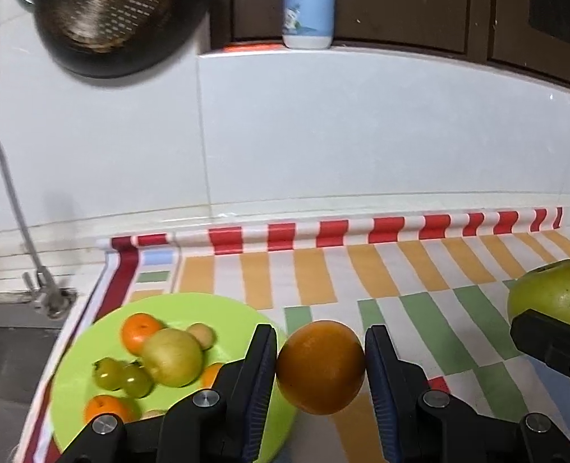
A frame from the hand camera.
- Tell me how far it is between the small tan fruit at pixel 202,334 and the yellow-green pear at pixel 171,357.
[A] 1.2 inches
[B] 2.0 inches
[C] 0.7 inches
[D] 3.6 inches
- [B]
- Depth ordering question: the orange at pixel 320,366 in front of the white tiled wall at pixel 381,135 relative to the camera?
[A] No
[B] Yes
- [B]
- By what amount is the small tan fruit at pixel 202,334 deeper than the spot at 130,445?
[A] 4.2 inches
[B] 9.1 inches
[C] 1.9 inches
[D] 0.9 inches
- [B]
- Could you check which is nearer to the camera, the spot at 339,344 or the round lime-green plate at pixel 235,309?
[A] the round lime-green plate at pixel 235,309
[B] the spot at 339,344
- [B]
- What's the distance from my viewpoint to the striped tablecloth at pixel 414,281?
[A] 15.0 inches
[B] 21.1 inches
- [A]
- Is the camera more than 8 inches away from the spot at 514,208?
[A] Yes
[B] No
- [A]
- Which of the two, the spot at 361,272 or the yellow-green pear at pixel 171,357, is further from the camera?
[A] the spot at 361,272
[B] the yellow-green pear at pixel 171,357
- [A]
